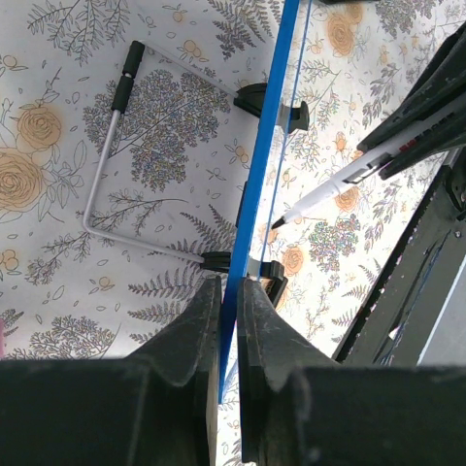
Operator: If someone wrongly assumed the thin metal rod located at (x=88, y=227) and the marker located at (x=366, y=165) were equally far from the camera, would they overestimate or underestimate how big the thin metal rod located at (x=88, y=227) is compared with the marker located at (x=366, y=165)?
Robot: underestimate
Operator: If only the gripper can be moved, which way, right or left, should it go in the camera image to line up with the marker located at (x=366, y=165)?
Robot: right
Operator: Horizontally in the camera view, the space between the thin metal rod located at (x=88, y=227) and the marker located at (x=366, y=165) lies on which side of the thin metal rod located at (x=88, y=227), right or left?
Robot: right
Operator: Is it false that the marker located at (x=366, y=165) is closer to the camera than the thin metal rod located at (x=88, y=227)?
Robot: no
